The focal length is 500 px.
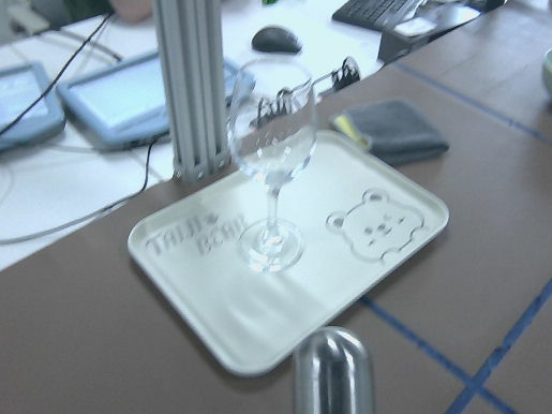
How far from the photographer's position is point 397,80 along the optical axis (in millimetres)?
681

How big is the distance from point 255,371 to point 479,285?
0.219 metres

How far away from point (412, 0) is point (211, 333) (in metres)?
0.840

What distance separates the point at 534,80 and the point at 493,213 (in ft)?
0.953

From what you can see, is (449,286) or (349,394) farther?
(449,286)

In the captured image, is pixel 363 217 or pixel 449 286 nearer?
pixel 449 286

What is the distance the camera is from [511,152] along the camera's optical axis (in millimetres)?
573

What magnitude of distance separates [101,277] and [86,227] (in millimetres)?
63

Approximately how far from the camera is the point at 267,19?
96.1 cm

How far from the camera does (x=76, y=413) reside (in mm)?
376

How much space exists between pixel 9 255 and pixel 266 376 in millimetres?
308

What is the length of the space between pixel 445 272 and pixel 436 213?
7.2 centimetres

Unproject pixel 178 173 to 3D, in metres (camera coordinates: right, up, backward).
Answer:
(-0.105, 0.036, -0.543)

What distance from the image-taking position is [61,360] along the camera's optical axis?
40.2cm

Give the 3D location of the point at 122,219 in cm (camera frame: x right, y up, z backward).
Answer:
(-15.1, -1.2, -50.1)

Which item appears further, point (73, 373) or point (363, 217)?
point (363, 217)

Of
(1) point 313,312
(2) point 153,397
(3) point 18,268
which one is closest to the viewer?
(2) point 153,397

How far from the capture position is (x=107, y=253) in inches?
18.56

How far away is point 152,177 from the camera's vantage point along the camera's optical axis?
620 mm

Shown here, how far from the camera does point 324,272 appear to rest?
1.501 ft

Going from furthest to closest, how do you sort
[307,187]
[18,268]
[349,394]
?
[307,187] > [18,268] > [349,394]

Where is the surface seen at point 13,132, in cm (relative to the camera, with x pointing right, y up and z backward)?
(-36.6, 10.4, -71.4)

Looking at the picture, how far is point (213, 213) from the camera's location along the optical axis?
0.506m
